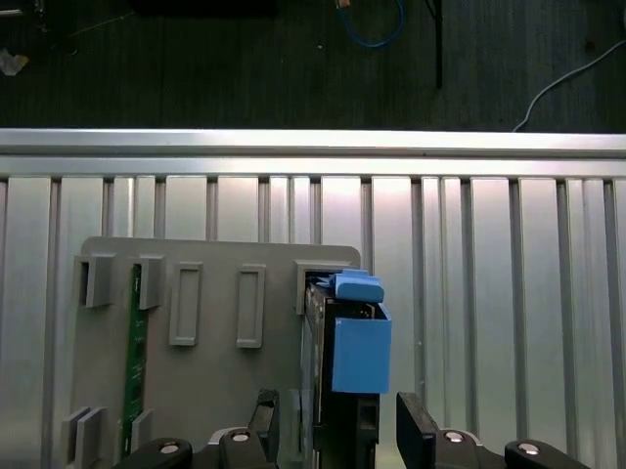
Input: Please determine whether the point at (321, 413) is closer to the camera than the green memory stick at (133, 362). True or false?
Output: True.
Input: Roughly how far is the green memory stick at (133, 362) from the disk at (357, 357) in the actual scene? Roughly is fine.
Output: 190 mm.
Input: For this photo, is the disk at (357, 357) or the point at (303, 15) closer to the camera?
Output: The disk at (357, 357).
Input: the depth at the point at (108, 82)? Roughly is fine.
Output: 1102 mm.
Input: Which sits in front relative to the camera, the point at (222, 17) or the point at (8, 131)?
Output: The point at (8, 131).
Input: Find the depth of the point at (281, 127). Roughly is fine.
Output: 1118 mm.
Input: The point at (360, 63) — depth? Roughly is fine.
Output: 1151 mm.
